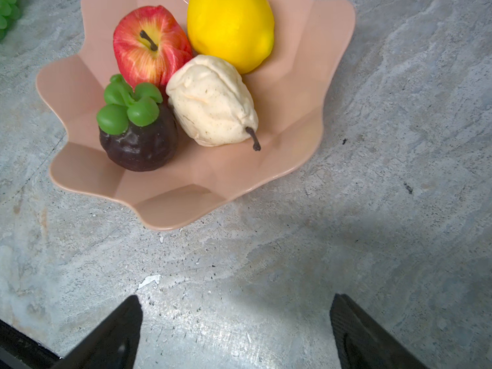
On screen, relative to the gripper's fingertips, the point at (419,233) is higher.
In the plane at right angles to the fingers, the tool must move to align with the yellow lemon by 0.2 cm left and 11.7 cm up.
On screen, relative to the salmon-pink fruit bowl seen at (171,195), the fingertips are lower.
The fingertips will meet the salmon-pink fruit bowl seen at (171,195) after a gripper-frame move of 4.6 cm left, 0.4 cm up and 8.2 cm forward.
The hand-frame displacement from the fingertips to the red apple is 6.2 cm left, 9.9 cm up and 13.6 cm forward.
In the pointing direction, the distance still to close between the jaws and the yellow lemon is 13.6 cm.
